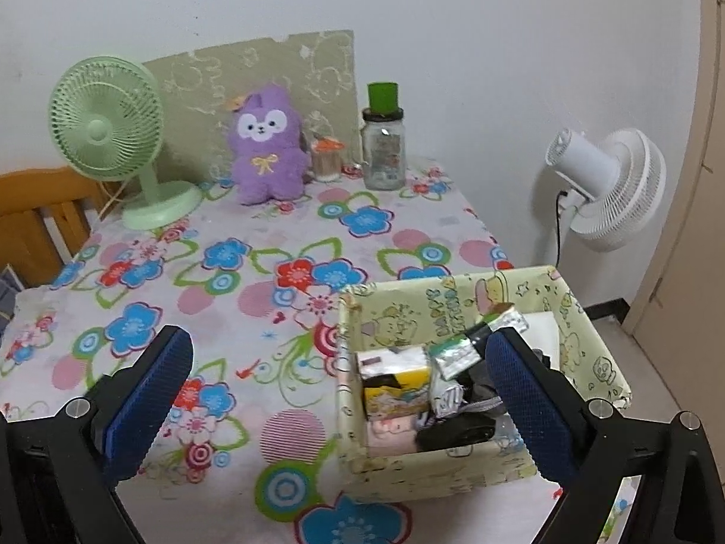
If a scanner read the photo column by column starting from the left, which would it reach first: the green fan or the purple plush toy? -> the green fan
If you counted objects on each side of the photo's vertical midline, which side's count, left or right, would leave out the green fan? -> right
